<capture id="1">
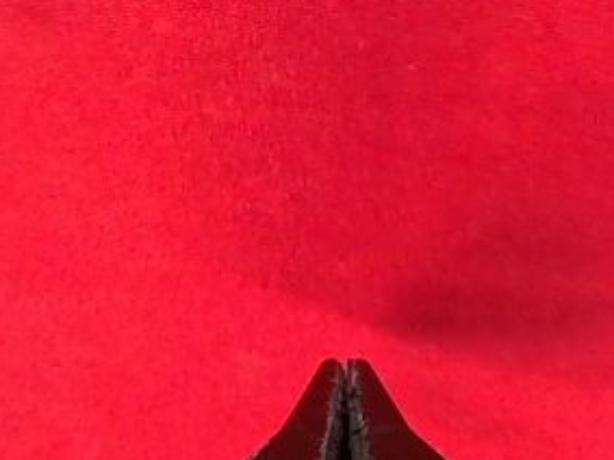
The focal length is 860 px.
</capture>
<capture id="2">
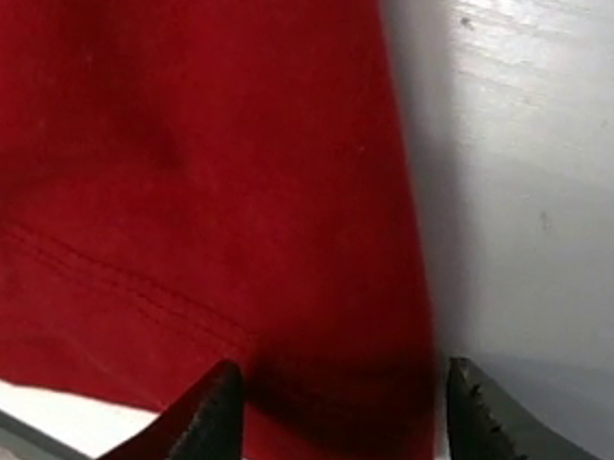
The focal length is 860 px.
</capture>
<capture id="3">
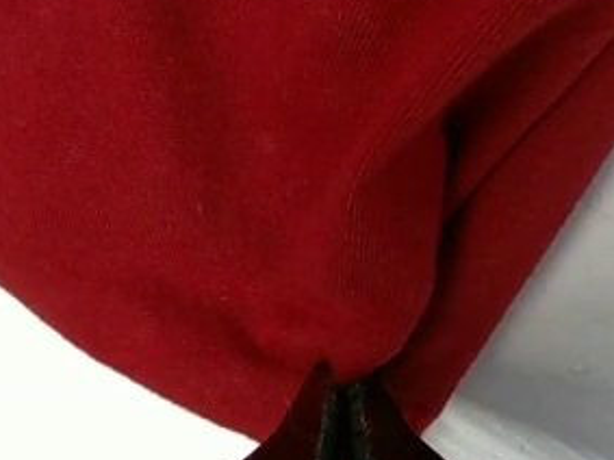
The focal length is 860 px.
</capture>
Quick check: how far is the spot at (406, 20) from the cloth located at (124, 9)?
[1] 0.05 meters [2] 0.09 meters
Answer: 1
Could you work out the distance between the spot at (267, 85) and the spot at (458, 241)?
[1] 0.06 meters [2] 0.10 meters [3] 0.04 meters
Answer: 3
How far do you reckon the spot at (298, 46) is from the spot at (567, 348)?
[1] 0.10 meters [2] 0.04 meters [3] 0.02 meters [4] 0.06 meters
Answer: 4
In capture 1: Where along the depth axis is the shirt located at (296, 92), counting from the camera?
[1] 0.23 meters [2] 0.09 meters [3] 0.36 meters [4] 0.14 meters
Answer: 4
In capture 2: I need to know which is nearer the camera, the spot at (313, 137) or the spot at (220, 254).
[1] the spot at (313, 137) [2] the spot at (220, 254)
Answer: 1
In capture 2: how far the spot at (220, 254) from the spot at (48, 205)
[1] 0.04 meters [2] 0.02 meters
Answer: 1
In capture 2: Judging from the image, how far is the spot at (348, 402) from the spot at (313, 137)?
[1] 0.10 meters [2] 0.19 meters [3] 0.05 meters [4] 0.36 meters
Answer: 3
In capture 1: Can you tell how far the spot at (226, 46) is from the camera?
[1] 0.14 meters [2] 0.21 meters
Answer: 1
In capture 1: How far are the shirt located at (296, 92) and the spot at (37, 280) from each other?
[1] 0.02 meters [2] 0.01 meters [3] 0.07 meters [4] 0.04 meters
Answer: 3
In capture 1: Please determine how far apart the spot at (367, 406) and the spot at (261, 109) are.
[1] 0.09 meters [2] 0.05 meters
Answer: 2
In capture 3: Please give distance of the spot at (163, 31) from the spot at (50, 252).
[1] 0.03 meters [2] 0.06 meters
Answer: 2
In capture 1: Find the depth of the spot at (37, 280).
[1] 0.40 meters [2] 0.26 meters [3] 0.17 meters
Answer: 3
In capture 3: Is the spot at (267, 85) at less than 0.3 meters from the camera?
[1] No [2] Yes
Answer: 2
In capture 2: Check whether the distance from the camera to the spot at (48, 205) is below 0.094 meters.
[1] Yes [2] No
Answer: 2
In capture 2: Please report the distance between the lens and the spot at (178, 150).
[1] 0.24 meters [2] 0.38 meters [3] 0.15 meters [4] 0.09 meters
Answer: 3
